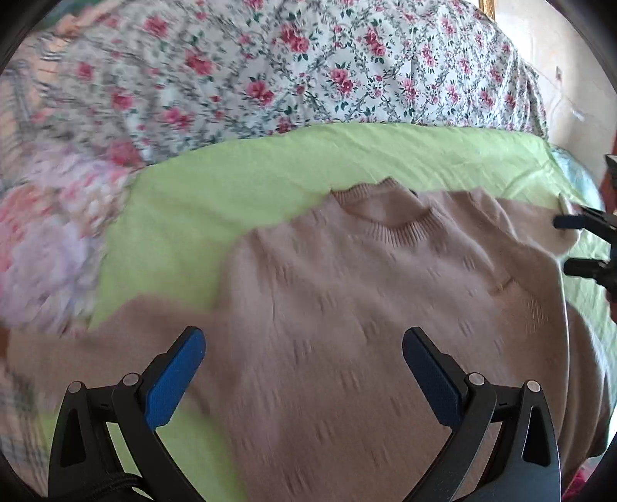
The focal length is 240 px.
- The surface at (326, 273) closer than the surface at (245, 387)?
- nope
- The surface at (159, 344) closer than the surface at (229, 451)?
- nope
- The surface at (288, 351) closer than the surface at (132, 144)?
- yep
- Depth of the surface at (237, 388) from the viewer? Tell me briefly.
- Roughly 0.172 meters from the viewpoint.
